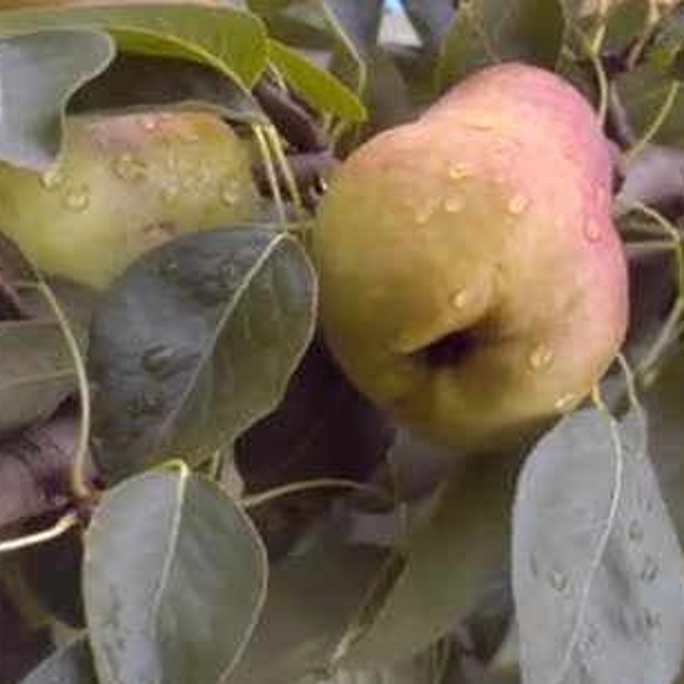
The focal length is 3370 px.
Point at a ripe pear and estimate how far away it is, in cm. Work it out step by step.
Location: (477, 261)
Opposite edges: (442, 444), (513, 65)
Size in pixels = sqrt((513 - 442)^2 + (444 - 65)^2) = 386 px
Physical size ≈ 8.2 cm
Depth = focal length * physical size / size in pixels = 3370 * 8.2 / 386 = 71.6 cm
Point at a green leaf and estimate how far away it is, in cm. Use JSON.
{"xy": [595, 580], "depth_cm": 71.3}
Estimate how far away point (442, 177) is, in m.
0.706
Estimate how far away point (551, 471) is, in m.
0.712
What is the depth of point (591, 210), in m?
0.730
